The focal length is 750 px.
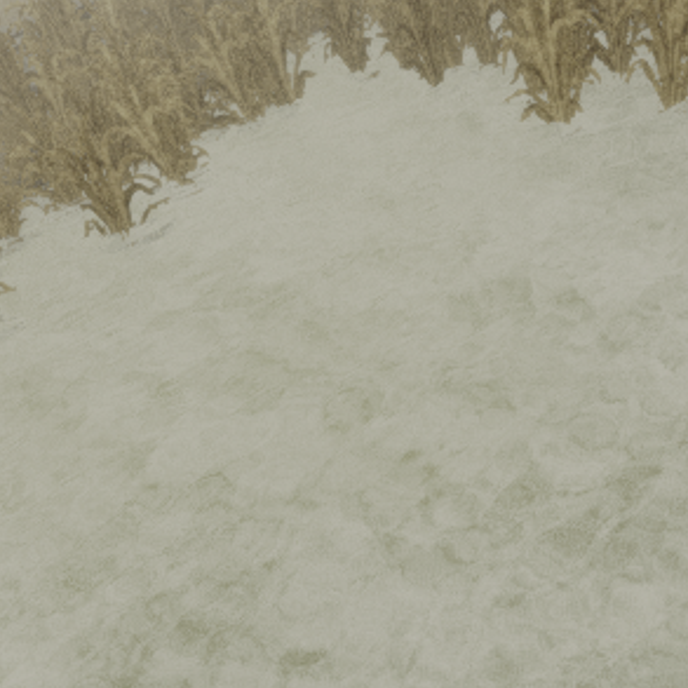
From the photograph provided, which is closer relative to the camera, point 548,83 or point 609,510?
point 609,510

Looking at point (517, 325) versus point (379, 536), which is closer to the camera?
point (379, 536)

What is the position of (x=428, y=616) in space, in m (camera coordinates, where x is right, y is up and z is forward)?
(0.47, -1.48, 3.96)

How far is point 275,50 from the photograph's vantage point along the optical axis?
9.94 meters

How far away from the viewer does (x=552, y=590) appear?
3877 mm

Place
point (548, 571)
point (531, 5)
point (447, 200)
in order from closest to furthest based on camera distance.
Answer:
point (548, 571) < point (531, 5) < point (447, 200)

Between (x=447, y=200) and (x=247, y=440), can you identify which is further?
(x=447, y=200)

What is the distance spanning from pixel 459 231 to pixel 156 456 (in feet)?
11.2

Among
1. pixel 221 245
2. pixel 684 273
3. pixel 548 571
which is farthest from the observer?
pixel 221 245

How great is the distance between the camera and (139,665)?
13.9 ft

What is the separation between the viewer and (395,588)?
418 centimetres

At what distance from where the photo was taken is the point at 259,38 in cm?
979

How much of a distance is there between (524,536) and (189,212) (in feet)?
20.9

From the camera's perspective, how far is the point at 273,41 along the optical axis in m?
9.87

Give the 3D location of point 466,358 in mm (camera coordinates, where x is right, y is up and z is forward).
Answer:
(944, -116, 5654)

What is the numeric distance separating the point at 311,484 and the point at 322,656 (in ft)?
4.36

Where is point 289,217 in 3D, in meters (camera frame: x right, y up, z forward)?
(-0.56, 1.39, 8.54)

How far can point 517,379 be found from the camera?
208 inches

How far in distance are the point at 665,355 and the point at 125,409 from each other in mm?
4280

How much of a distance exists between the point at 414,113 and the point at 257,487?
6102 millimetres

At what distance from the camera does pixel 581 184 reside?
22.9 ft

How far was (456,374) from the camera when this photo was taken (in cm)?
554

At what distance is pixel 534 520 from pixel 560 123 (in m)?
4.67
